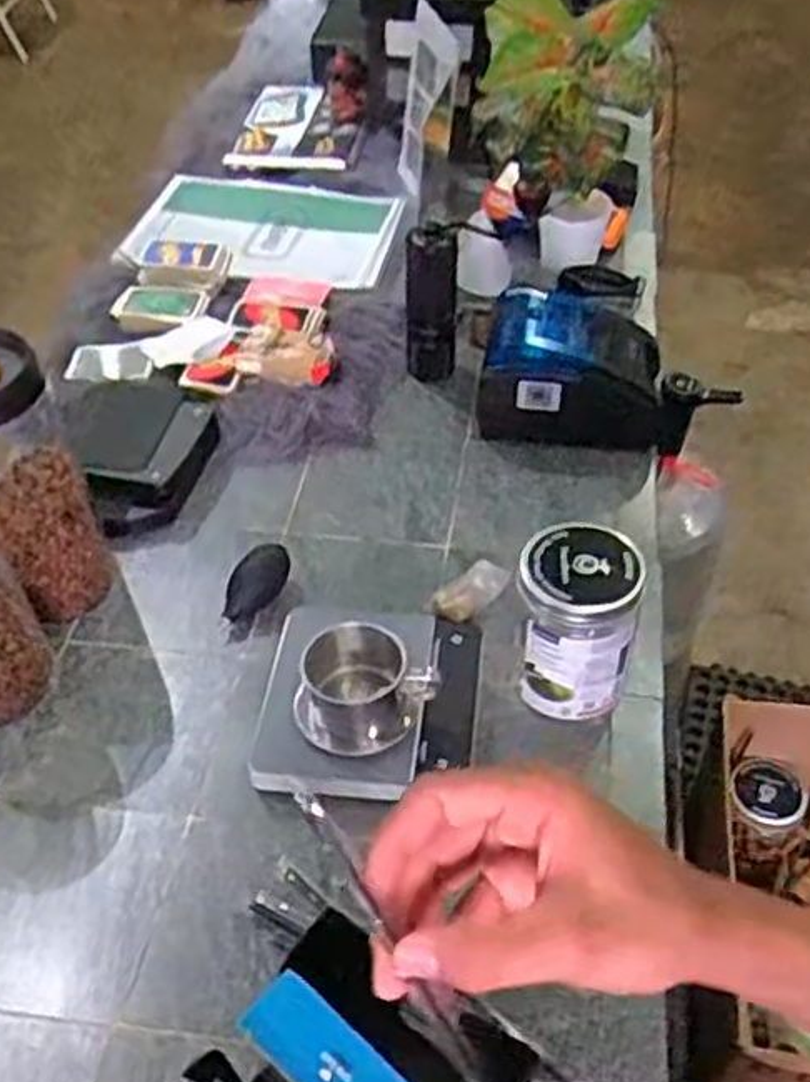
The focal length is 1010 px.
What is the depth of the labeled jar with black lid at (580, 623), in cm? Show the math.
Endpoints: (580, 523), (580, 721)
Real span ~ 14.7 cm
Span in pixels = 721 - 523 = 198 px
Distance = focal length * real span / span in pixels = 1010 * 14.7 / 198 = 75.0 cm
